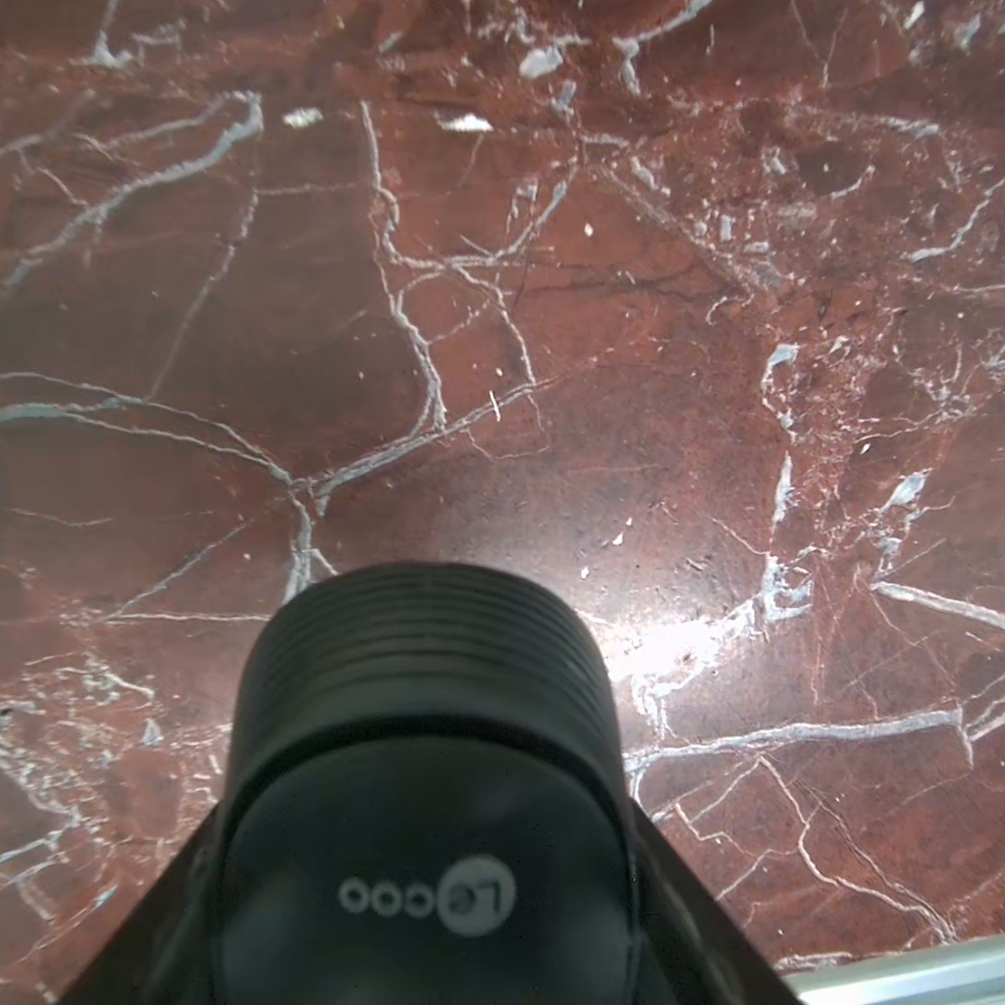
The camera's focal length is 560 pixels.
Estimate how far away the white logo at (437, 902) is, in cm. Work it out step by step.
Real size: about 1.6 cm
Edges: (375, 913), (515, 889)
Size in pixels = sqrt((515 - 375)^2 + (913 - 889)^2) = 142 px
Distance = focal length * real size / size in pixels = 560 * 1.6 / 142 = 6.3 cm
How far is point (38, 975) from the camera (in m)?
0.20
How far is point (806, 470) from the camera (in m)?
0.19
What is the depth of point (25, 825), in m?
0.19
